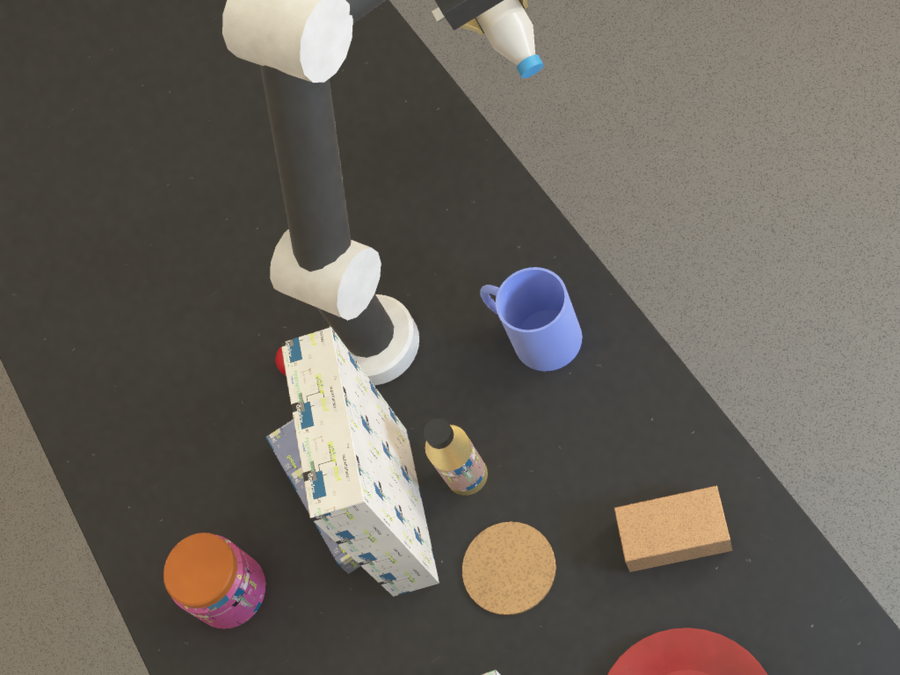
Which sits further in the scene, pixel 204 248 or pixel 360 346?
pixel 204 248

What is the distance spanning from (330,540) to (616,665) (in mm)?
346

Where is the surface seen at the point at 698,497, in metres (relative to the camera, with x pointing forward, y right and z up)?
(1.435, 0.262, -0.169)

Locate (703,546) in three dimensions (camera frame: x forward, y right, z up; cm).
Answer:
(141.5, 26.4, -21.7)

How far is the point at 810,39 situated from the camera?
267.9cm

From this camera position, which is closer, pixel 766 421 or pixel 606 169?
pixel 766 421

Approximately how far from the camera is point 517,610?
1.468 m

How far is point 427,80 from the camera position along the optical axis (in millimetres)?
1814

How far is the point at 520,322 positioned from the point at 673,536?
1.084 feet

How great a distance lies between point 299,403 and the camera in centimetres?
132.3

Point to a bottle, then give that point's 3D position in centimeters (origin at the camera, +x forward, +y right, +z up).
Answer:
(511, 35), at (160.0, 7.3, 35.5)

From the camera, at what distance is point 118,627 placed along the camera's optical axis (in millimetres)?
2495

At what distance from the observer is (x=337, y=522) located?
4.239ft

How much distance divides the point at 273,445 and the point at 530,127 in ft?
4.388

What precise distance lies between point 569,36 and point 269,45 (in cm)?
168.0

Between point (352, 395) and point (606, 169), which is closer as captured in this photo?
point (352, 395)

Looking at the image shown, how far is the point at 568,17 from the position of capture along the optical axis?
9.343ft

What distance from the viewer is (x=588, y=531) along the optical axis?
58.71 inches
